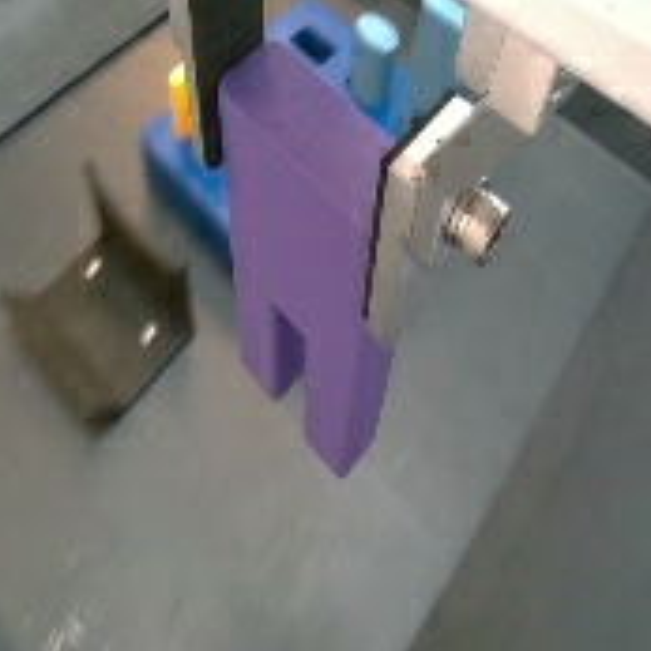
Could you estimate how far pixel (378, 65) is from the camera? Around 0.528 m.
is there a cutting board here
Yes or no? No.
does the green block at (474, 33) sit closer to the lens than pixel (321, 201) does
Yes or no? Not found.
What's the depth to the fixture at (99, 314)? Around 0.489 m.
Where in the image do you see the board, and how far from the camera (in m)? (190, 178), 0.502 m
